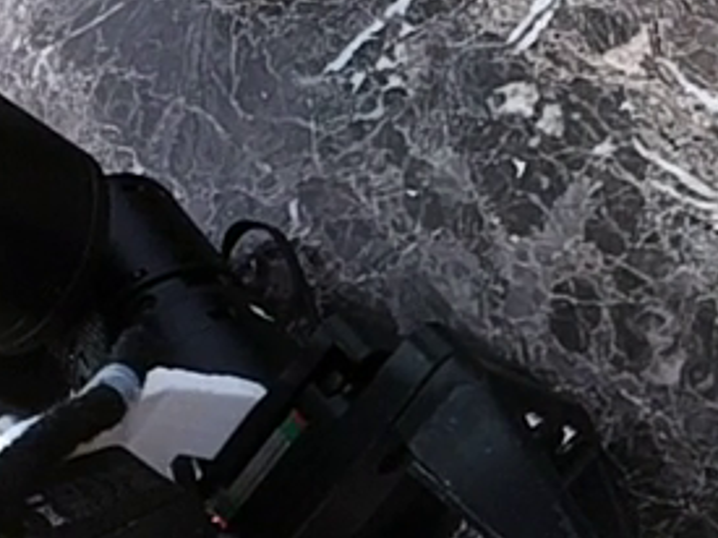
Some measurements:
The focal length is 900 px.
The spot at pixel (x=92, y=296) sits 21.6 cm from the camera.
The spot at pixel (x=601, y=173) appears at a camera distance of 22.9 cm.
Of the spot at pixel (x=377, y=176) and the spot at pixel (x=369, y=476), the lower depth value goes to the spot at pixel (x=369, y=476).
